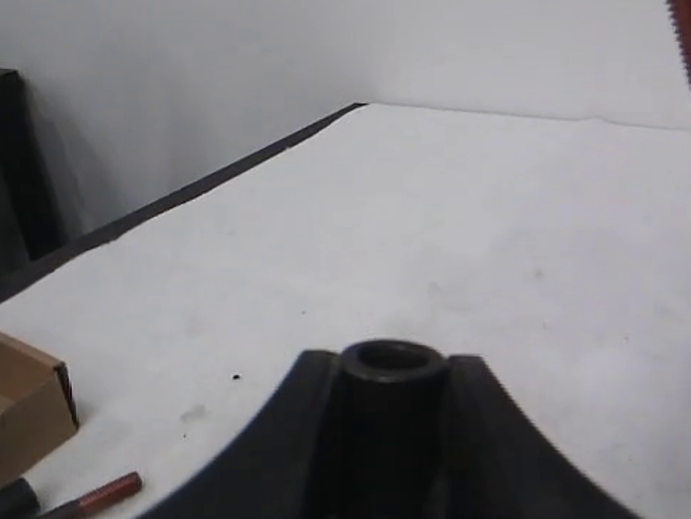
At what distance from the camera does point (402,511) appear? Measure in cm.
11.0 cm.
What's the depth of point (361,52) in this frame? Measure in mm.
843 mm.
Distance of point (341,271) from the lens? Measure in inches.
19.8 in.
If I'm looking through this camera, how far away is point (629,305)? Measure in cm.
41.5 cm.
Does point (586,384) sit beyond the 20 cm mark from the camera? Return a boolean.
True
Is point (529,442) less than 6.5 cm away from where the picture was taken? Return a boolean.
False
